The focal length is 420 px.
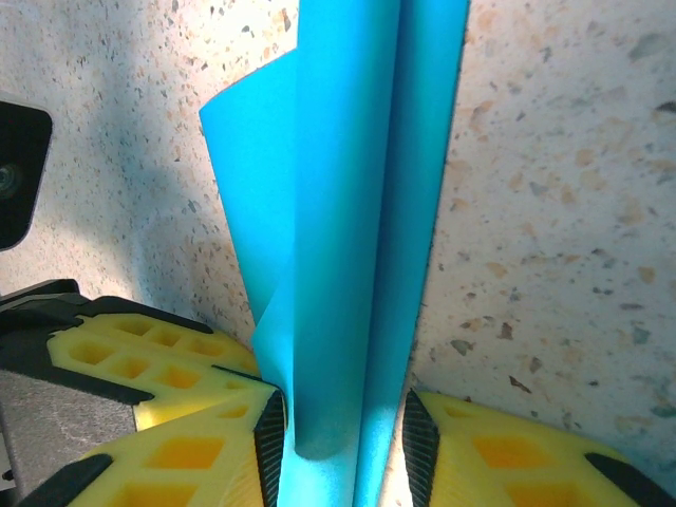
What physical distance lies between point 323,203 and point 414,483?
2.52 inches

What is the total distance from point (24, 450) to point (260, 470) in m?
0.06

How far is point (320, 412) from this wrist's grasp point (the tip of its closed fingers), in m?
0.006

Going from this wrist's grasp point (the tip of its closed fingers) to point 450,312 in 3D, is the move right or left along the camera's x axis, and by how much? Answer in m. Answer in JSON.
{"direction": "right", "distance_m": 0.020}

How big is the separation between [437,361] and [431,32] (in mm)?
61

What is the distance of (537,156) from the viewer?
0.207 ft

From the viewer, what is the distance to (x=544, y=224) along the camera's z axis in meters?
0.07

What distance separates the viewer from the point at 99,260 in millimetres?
214

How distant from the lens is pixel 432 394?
3.38 inches

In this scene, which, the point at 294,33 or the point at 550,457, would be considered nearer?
the point at 550,457

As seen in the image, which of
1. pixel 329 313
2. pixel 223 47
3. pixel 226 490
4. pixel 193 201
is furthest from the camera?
pixel 193 201

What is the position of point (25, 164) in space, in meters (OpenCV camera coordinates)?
(-0.091, -0.027, 0.119)

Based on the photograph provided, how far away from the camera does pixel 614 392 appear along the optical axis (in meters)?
0.06

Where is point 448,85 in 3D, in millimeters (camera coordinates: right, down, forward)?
(18, -29, 68)

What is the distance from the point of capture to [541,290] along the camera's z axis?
0.07m

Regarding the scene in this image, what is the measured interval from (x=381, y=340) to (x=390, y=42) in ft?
0.19

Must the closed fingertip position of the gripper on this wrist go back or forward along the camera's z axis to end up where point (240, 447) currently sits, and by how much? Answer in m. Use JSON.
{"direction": "back", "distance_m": 0.027}

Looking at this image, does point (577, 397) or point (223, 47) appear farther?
point (223, 47)

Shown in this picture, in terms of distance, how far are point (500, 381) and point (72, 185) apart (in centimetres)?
22.7

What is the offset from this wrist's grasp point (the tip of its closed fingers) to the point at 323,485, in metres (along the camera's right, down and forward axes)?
(-0.005, 0.022, 0.009)

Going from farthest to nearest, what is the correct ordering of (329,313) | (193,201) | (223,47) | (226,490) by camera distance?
(193,201), (223,47), (329,313), (226,490)

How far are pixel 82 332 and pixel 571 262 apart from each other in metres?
0.12

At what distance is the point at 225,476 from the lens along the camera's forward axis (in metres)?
0.06

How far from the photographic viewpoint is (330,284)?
0.274ft

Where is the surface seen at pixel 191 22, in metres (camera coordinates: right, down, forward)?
(-0.041, -0.065, 0.113)

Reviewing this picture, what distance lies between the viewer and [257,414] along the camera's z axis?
0.253 feet
